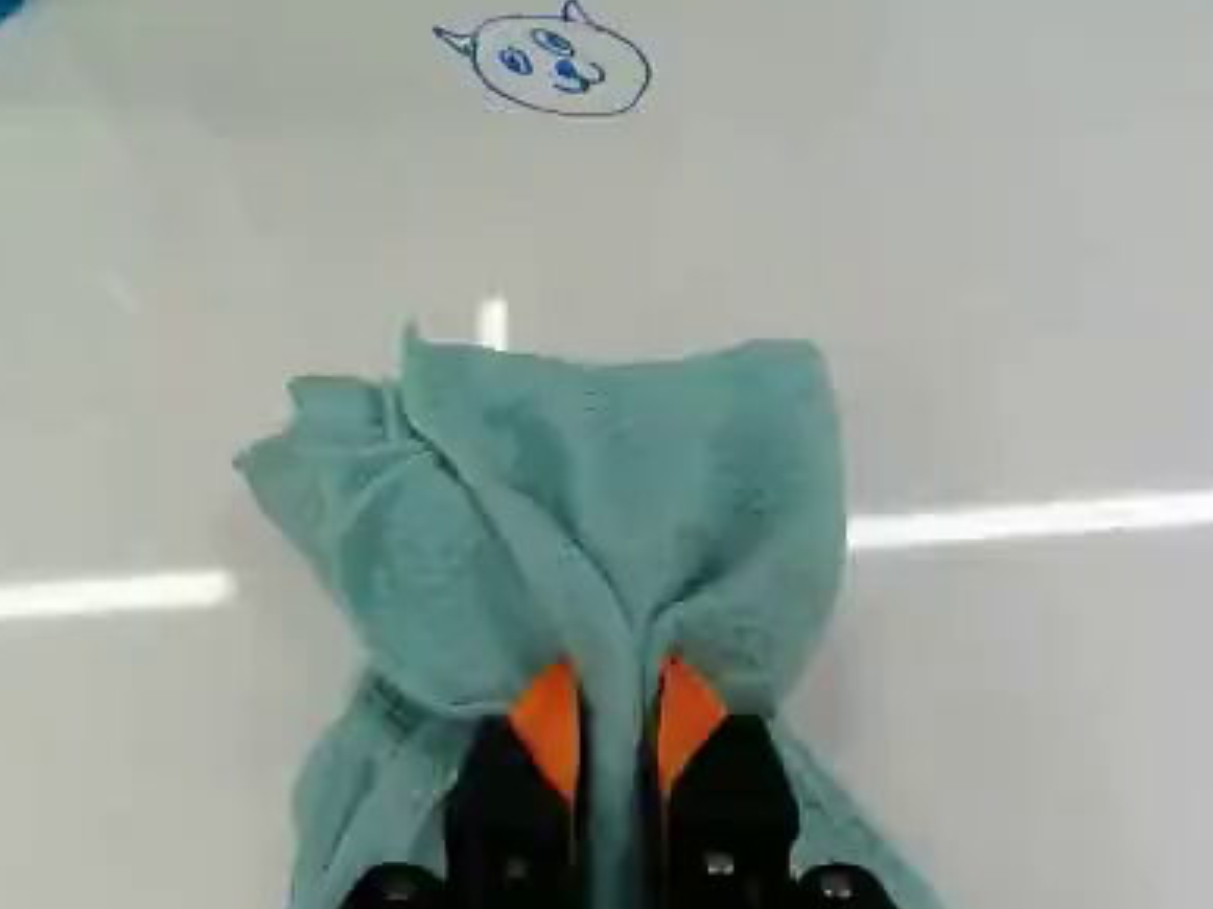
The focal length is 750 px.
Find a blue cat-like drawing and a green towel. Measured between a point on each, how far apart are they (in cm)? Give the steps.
Blue cat-like drawing: pixel (565, 67), depth: about 33.5 cm
Green towel: pixel (503, 515), depth: about 18.0 cm
Difference in the image plane: about 21.2 cm
Depth difference = 33.5 - 18.0 = 15.5 cm
Total distance = sqrt(difference in the image plane^2 + depth difference^2) = sqrt(21.2^2 + 15.5^2) = 26.3 cm
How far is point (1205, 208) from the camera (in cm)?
29.8
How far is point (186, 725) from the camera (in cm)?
21.4
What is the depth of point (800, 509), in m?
0.187
